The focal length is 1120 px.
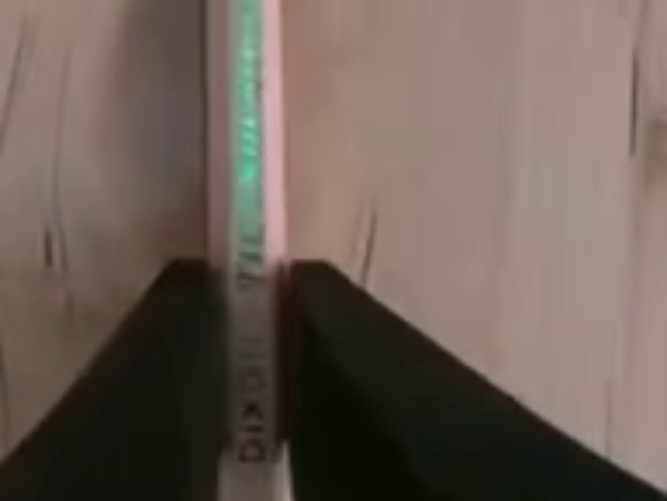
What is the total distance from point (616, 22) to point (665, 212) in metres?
0.015

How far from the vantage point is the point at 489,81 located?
3.52 inches

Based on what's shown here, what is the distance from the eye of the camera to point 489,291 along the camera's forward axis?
0.090m

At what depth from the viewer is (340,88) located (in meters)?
0.086

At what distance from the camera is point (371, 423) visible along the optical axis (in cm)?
7.6

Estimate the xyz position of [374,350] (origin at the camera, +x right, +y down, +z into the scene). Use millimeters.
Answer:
(3, 7, 86)

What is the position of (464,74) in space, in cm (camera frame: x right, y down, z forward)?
(1.0, -1.4, 8.9)

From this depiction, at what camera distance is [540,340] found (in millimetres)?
90

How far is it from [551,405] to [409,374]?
1.3 centimetres

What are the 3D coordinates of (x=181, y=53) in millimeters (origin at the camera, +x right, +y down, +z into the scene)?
(-11, -15, 82)

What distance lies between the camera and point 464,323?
0.089 metres

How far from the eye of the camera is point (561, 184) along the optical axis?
0.295ft

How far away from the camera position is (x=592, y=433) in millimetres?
91

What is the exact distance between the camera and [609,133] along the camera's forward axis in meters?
0.092
